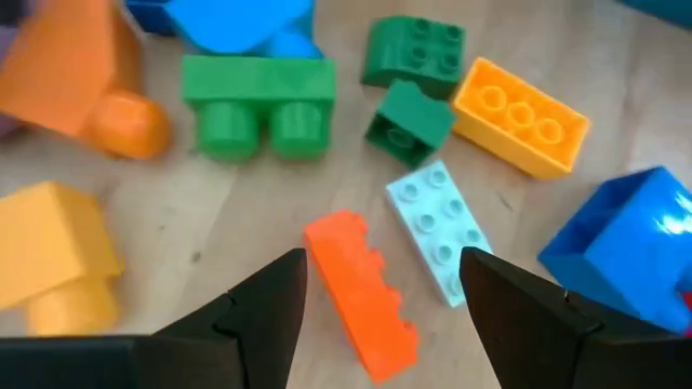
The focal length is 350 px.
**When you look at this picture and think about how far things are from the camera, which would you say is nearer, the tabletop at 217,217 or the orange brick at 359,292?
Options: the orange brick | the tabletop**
the orange brick

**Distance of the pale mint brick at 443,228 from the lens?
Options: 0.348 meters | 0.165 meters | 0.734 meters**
0.165 meters

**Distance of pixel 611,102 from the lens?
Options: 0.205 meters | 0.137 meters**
0.205 meters

